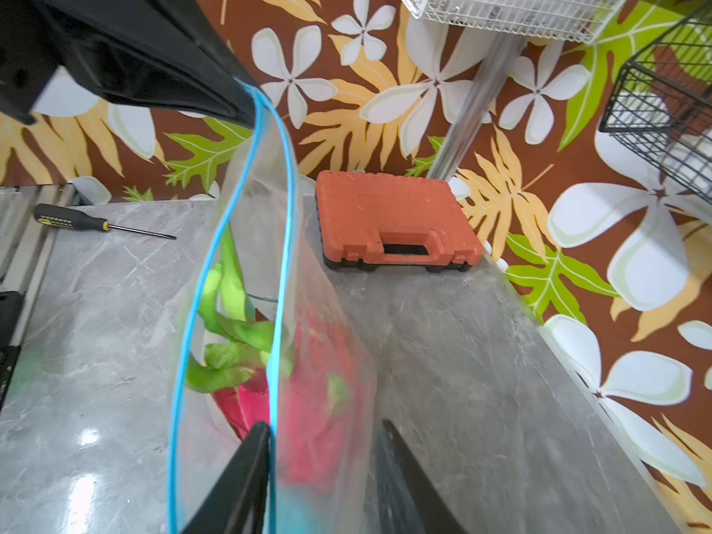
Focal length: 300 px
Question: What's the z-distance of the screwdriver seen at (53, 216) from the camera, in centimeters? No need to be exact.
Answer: Roughly 43 cm.

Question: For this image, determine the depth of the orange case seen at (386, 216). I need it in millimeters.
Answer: Roughly 505 mm.

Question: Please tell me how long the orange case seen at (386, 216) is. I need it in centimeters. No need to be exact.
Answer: Roughly 27 cm.

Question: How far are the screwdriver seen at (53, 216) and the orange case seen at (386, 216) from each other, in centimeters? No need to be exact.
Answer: Roughly 50 cm.

